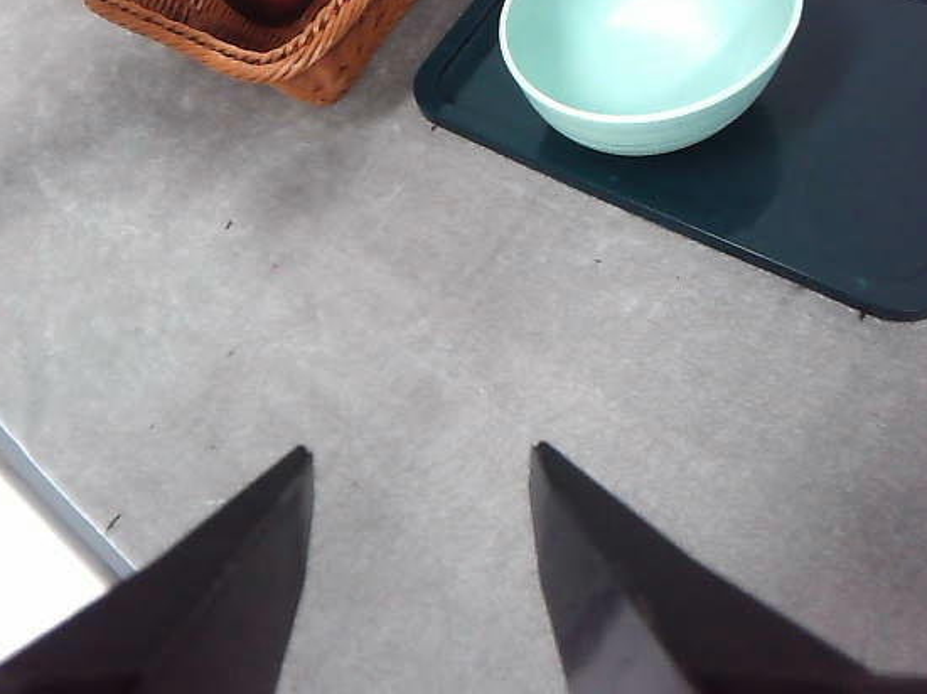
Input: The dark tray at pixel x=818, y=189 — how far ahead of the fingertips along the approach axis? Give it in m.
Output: 0.206
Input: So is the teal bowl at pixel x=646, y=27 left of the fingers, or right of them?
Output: right
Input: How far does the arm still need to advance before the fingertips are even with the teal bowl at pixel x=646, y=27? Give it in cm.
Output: 28.7
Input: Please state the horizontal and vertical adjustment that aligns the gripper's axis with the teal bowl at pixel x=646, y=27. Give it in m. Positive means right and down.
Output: 0.111, -0.056
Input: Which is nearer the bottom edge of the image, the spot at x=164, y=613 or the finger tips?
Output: the spot at x=164, y=613
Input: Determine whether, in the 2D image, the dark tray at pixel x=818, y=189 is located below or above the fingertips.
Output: above
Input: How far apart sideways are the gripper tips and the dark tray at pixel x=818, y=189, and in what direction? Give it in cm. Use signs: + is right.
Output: 16.6
